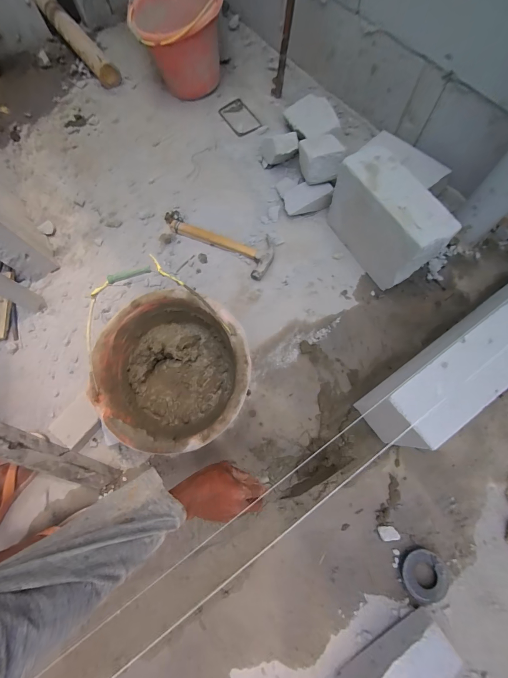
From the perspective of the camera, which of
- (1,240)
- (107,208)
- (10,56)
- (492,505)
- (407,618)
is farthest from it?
(10,56)

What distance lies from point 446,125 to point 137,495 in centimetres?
106.8

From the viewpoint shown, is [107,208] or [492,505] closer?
[492,505]

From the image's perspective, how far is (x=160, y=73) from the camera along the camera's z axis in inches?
39.99

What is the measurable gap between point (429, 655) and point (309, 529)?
24.4 cm

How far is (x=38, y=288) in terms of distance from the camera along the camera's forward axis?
2.566 ft

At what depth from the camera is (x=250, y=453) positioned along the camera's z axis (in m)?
0.631

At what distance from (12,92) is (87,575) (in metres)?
1.667

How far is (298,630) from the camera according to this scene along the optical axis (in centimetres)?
53.3

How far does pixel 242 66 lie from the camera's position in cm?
102.8

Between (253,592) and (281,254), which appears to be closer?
(253,592)

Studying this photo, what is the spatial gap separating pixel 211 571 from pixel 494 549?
22.35 inches

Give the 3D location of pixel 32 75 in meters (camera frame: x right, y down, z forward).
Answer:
(-0.876, -1.040, 1.105)

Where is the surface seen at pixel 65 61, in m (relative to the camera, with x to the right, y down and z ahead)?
(-0.745, -1.094, 1.104)

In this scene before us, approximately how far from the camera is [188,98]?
3.330 ft

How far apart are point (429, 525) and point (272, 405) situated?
399 mm

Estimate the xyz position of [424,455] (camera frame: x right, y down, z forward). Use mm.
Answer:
(378, 257, 620)

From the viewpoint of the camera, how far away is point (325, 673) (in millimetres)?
510

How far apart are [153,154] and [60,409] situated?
847 mm

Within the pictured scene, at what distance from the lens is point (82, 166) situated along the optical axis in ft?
3.061

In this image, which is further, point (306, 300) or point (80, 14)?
point (80, 14)

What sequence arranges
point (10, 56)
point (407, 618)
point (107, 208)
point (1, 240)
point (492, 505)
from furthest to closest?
point (10, 56)
point (107, 208)
point (1, 240)
point (492, 505)
point (407, 618)

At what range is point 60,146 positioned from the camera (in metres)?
0.950
